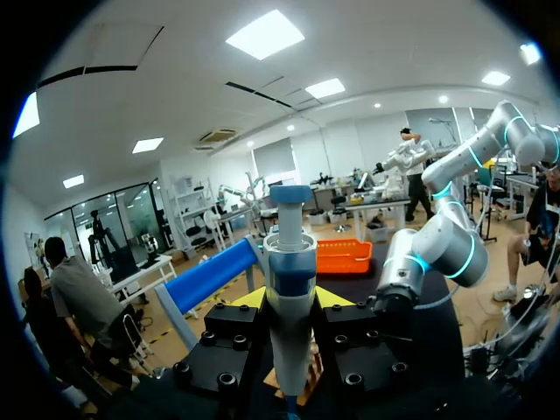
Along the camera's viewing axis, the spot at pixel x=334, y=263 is 0.69 m out.
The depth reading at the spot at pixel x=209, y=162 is 5.03 m.
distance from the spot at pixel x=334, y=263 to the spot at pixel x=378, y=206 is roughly 1.28 m
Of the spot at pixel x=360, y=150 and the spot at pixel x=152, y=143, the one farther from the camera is the spot at pixel x=360, y=150.
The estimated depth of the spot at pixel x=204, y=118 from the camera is 2.70 m.
